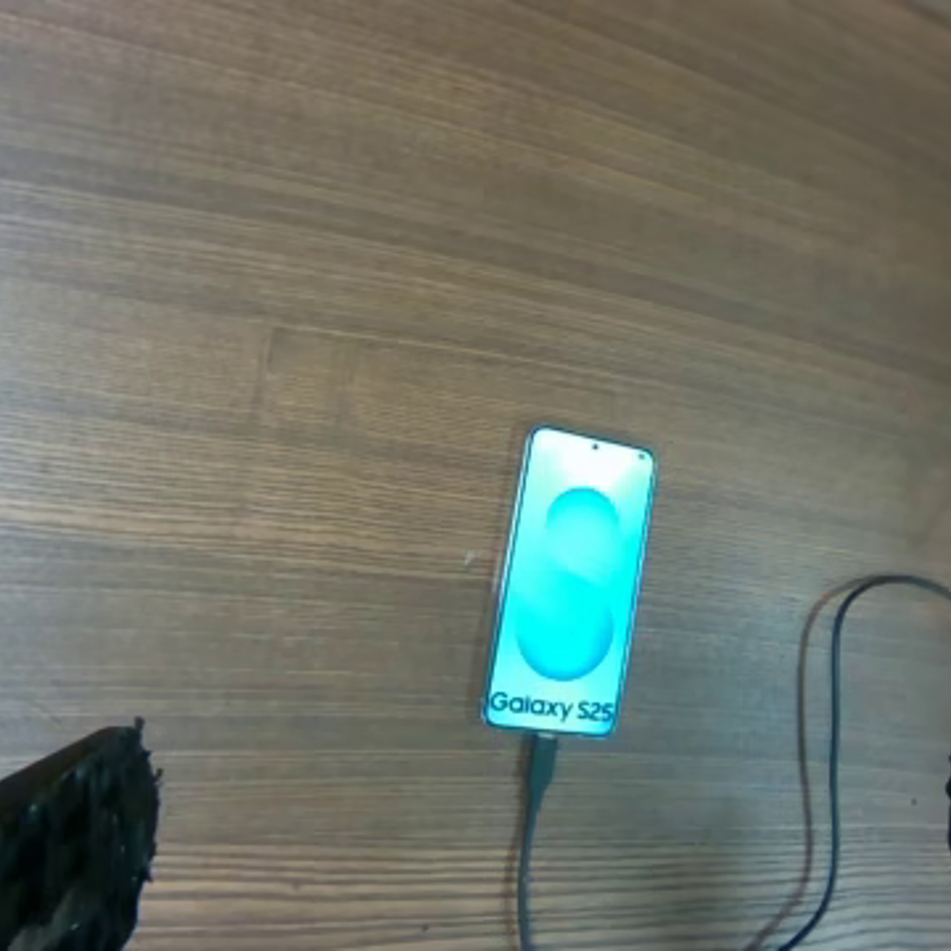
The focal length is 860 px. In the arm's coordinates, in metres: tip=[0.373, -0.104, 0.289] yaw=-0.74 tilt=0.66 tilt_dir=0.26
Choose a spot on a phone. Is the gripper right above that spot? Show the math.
Phone: pixel (587, 476)
Where the gripper would land: (297, 604)
Gap right in the image ~ 0.135 m
Gap up in the image ~ 0.061 m
Image right, in the arm's axes = (cos(yaw), sin(yaw)) = (cos(-0.74), sin(-0.74)) = (0.738, -0.674)
Image up, in the arm's axes = (-sin(yaw), cos(yaw)) = (0.674, 0.738)
Move = gap right * image right + gap up * image up = 0.135 * (0.738, -0.674) + 0.061 * (0.674, 0.738) = (0.141, -0.046) m
Goal = tip + move = (0.373, -0.104) + (0.141, -0.046) = (0.514, -0.150) m
Length of the move = sqrt(0.141**2 + (-0.046)**2) = 0.148 m
Lined up (within 0.02 m)? 0.148 >= 0.02, so no
